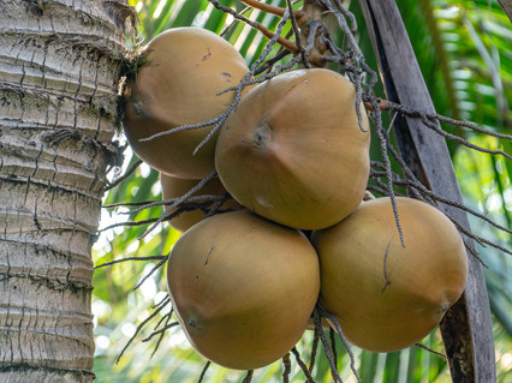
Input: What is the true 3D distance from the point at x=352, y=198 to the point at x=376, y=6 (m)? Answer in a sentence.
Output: The distance separating the point at x=352, y=198 and the point at x=376, y=6 is roughly 0.40 metres.
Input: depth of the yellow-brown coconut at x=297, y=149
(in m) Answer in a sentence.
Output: Along the camera's viewing axis, the yellow-brown coconut at x=297, y=149 is 1.33 metres out.
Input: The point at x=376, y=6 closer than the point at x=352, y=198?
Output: no
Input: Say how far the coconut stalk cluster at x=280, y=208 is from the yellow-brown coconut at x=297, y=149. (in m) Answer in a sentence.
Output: The yellow-brown coconut at x=297, y=149 lies at a distance from the coconut stalk cluster at x=280, y=208 of about 0.07 metres.
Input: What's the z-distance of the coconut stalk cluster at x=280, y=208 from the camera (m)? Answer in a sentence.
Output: The estimated depth of the coconut stalk cluster at x=280, y=208 from the camera is 1.34 metres.
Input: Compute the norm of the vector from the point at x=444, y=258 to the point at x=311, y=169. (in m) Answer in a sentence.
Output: The 3D distance between the point at x=444, y=258 and the point at x=311, y=169 comes to 0.20 metres.
